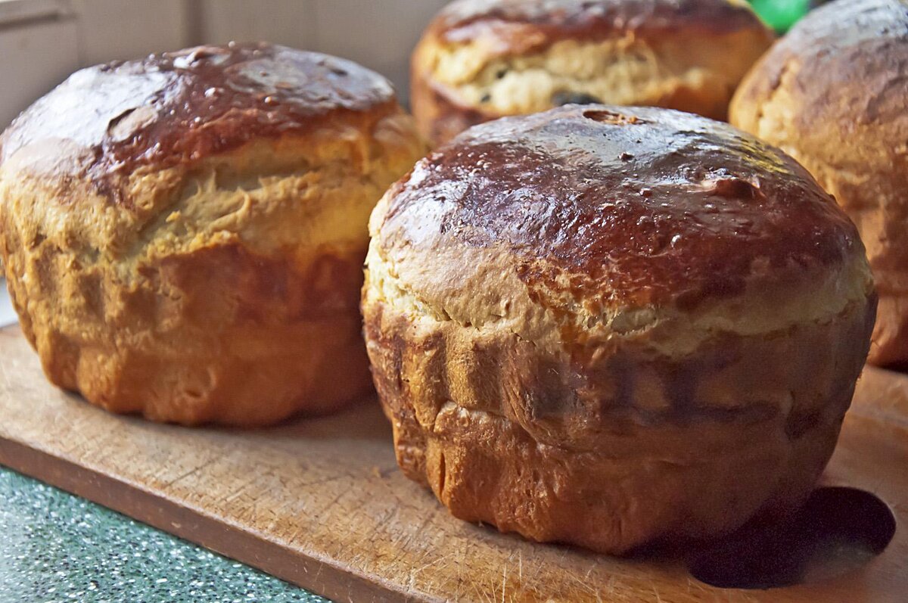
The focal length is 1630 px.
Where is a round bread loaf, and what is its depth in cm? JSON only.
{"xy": [613, 323], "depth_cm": 39.6}
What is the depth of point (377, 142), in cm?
50.5
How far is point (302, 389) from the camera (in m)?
0.505
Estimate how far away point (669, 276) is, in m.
0.396
